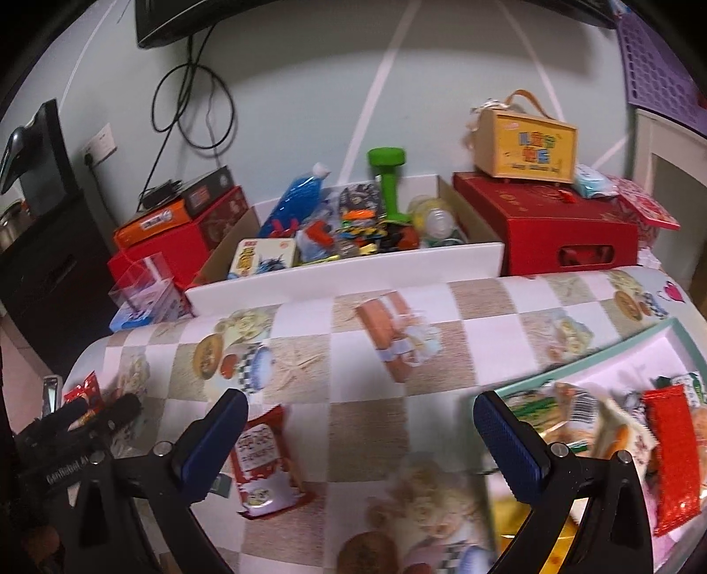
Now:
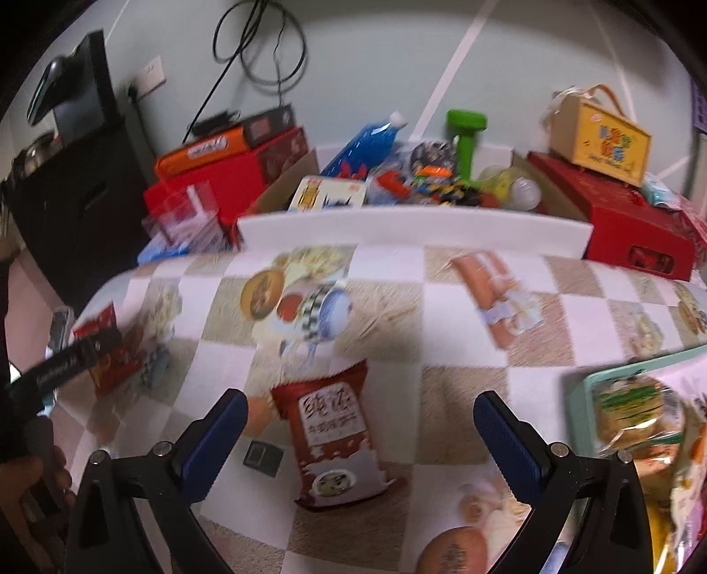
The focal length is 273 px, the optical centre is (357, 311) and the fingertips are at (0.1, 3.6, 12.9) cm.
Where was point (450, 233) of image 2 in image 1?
[362, 280]
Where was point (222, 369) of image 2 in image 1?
[184, 419]
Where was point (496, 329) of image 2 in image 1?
[394, 364]
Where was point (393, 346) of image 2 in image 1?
[306, 390]
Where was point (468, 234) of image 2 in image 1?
[378, 277]
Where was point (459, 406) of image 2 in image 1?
[361, 434]
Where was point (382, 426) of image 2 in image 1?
[299, 454]
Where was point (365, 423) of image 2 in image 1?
[280, 452]
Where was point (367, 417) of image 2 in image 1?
[286, 447]
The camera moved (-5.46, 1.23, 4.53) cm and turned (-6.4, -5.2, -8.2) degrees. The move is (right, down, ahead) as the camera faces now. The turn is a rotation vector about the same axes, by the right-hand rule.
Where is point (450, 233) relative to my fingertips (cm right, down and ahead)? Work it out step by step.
In image 1: (362, 280)
Lens distortion: too large to triangulate
Estimated depth ~ 25.0 cm
Right of the camera ~ 9.1 cm
Down from the camera ~ -7.7 cm
Offset = (right, down, depth) - fingertips = (9.1, -7.7, 25.0) - (0.1, 3.6, 12.9) = (9.0, -11.3, 12.1) cm
Between the fingers? no
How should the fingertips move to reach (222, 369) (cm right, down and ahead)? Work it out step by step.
In image 1: (184, 419)
Lens distortion: too large to triangulate
Estimated depth ~ 19.2 cm
Right of the camera ~ -10.7 cm
Down from the camera ~ 4.5 cm
Offset = (right, down, depth) - fingertips = (-10.7, 4.5, 19.2) - (0.1, 3.6, 12.9) = (-10.8, 0.9, 6.3) cm
Between the fingers? no
